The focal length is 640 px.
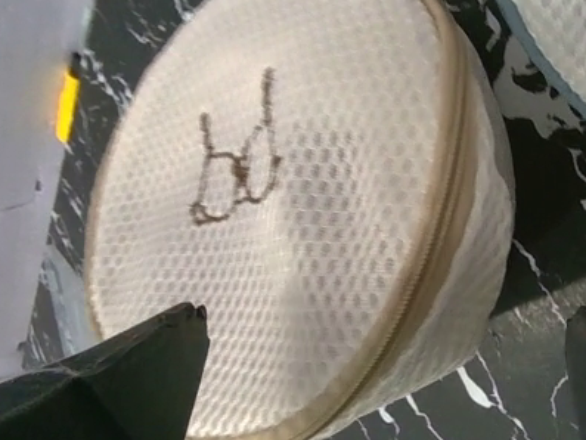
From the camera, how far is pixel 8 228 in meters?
0.72

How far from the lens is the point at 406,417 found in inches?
12.43

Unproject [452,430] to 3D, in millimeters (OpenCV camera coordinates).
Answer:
(75, 99, 289)

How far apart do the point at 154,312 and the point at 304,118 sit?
0.278 feet

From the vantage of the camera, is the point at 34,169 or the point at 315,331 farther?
the point at 34,169

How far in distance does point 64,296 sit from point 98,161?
21.2 cm

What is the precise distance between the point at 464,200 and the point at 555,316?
113 millimetres

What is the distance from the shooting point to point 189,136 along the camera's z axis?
22.9 centimetres

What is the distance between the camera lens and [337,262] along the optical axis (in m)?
0.16

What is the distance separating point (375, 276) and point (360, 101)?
0.04 m

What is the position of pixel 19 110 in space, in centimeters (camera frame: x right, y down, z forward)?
(-22.1, -9.0, 58.4)

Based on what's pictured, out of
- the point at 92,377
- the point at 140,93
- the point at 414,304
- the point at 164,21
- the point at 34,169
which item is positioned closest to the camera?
the point at 92,377

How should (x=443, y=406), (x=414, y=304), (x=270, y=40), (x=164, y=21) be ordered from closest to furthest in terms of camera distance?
(x=414, y=304)
(x=270, y=40)
(x=443, y=406)
(x=164, y=21)

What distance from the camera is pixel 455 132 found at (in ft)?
0.47

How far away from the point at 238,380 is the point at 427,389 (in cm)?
14.9

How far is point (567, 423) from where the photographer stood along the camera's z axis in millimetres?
234

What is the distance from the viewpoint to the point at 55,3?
511 millimetres

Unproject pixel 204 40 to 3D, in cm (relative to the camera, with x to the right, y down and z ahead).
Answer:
(-2.8, -6.0, 22.7)

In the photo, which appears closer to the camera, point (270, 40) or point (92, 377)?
point (92, 377)

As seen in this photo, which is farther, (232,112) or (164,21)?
(164,21)

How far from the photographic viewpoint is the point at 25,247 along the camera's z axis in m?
0.76

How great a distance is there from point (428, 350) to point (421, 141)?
53 mm

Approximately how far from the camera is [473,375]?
269mm
